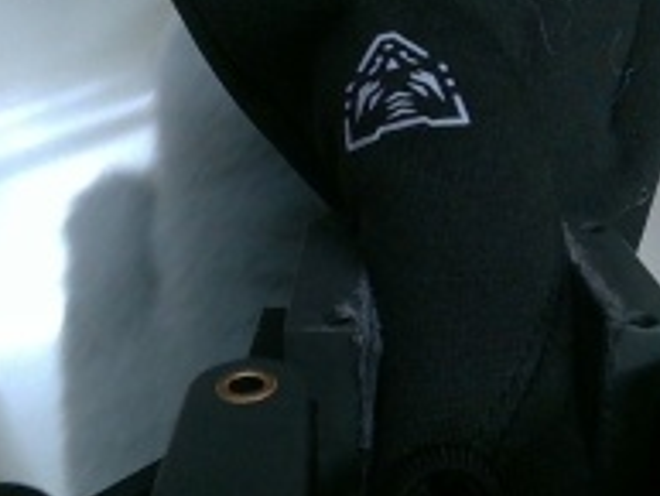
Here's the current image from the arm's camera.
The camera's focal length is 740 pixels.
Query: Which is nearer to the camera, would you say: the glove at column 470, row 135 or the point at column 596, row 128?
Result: Going with the glove at column 470, row 135.
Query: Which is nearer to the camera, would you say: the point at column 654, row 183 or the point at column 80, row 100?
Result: Going with the point at column 654, row 183.
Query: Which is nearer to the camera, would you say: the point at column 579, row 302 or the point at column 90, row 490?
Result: Going with the point at column 579, row 302.
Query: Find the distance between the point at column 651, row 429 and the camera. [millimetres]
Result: Close to 77 millimeters.
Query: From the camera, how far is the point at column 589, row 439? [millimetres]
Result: Looks like 80 millimeters.
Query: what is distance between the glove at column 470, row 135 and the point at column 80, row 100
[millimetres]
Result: Around 197 millimeters, point to point.
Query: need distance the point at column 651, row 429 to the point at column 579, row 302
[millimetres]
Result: Roughly 16 millimeters.
